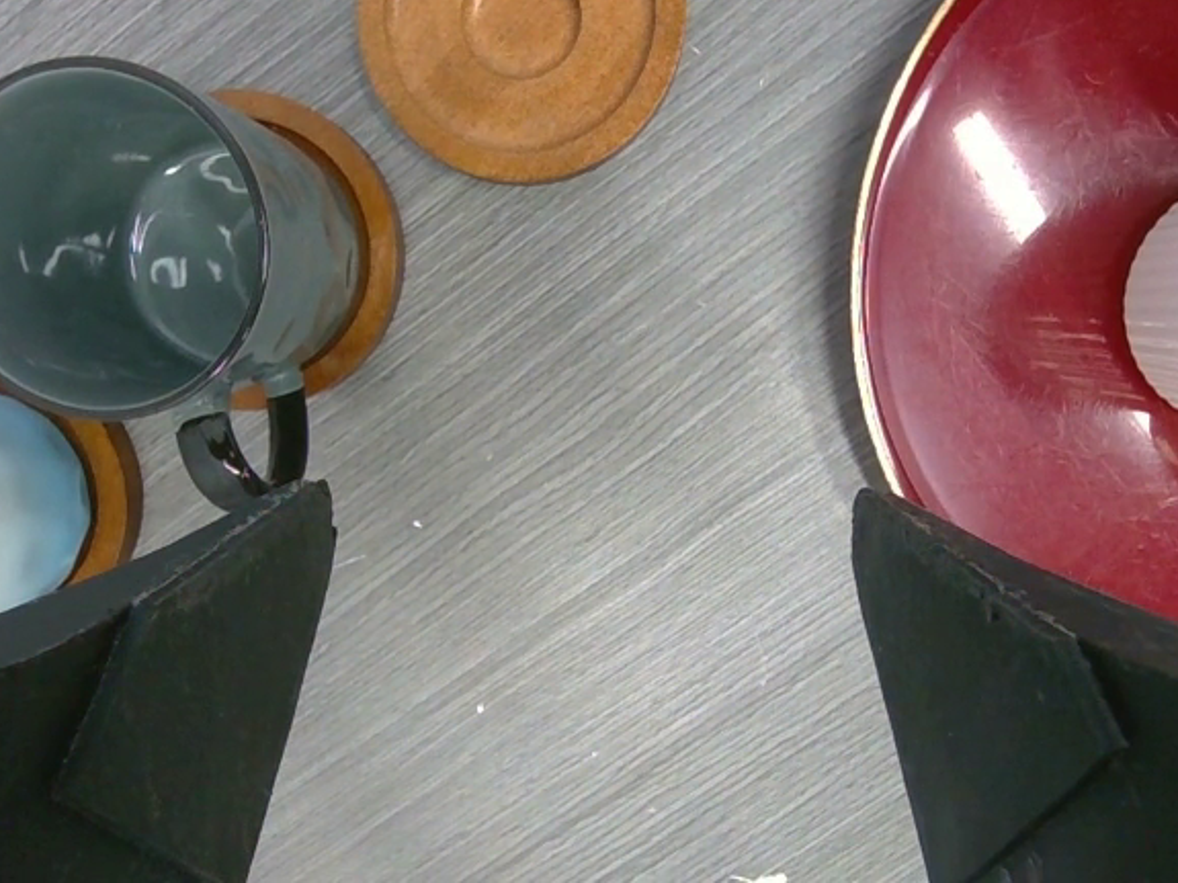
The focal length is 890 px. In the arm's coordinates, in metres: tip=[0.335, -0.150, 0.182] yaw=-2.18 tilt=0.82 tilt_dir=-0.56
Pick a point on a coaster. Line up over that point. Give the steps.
Coaster: at (523, 82)
Going straight down, the gripper lands at: (621, 422)
Offset right in the picture ≈ -0.033 m
Offset up in the picture ≈ 0.115 m
Picture right, in the arm's axes = (cos(yaw), sin(yaw)) = (cos(-2.18), sin(-2.18)) = (-0.572, -0.820)
Picture up, in the arm's axes = (-sin(yaw), cos(yaw)) = (0.820, -0.572)
Move = offset right × picture right + offset up × picture up = -0.033 × (-0.572, -0.820) + 0.115 × (0.820, -0.572) = (0.113, -0.039) m
Target = tip + move = (0.335, -0.150) + (0.113, -0.039) = (0.448, -0.189) m
Length of the move = √(0.113² + (-0.039)²) = 0.120 m
Lined up already (within 0.02 m)? 0.120 ≥ 0.02, so no
